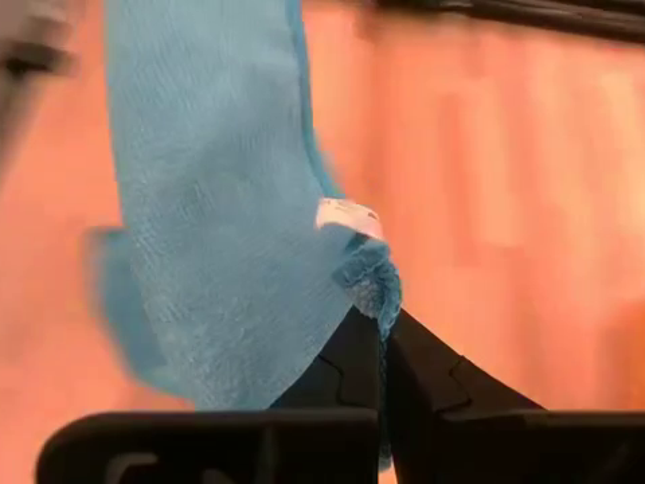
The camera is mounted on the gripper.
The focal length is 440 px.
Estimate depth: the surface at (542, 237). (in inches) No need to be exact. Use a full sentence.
The distance from the camera to the surface at (542, 237) is 16 in.

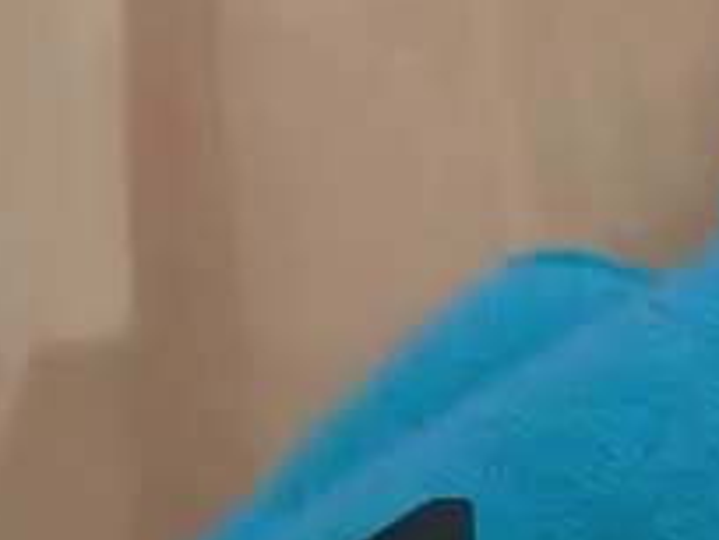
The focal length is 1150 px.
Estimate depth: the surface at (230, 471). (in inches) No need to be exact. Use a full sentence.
The distance from the camera to the surface at (230, 471) is 6 in.

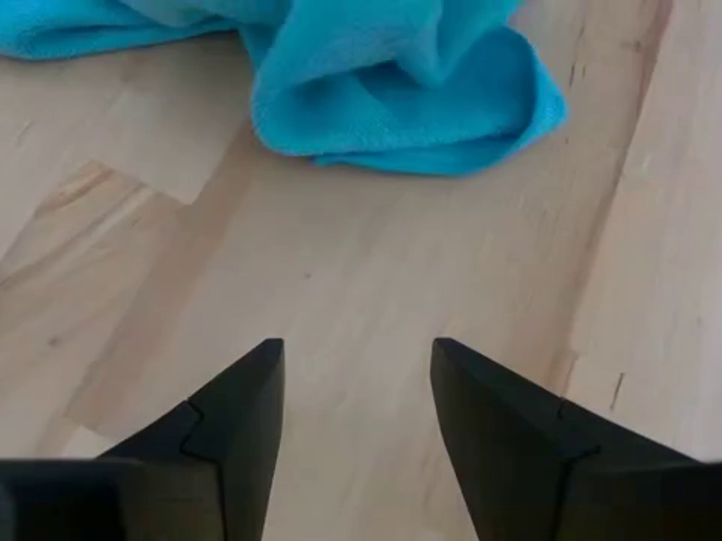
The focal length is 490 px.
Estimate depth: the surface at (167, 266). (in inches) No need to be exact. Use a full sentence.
The distance from the camera to the surface at (167, 266) is 6 in.

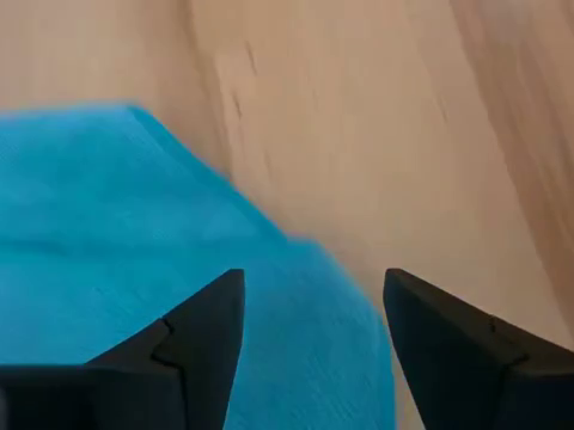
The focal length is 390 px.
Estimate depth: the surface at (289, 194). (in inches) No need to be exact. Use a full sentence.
The distance from the camera to the surface at (289, 194) is 6 in.

